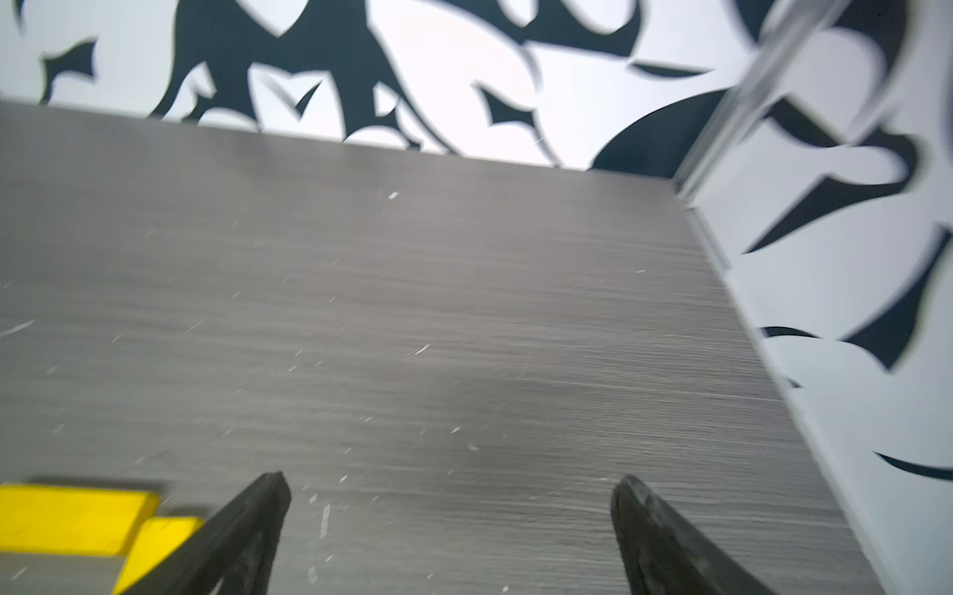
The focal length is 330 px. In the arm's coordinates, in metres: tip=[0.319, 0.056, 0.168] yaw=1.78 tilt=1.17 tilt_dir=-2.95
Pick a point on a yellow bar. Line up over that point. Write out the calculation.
Yellow bar: at (67, 521)
Spot straight below the gripper: (454, 554)
Error right in the picture ≈ -0.237 m
Error up in the picture ≈ 0.010 m
Picture right, in the arm's axes = (cos(yaw), sin(yaw)) = (cos(1.78), sin(1.78)) = (-0.208, 0.978)
Picture up, in the arm's axes = (-sin(yaw), cos(yaw)) = (-0.978, -0.208)
Move = error right × picture right + error up × picture up = -0.237 × (-0.208, 0.978) + 0.010 × (-0.978, -0.208) = (0.040, -0.234) m
Goal = tip + move = (0.319, 0.056) + (0.040, -0.234) = (0.359, -0.178) m
Distance to move = √(0.040² + (-0.234)²) = 0.237 m
Already lined up (within 0.02 m)? 0.237 ≥ 0.02, so no
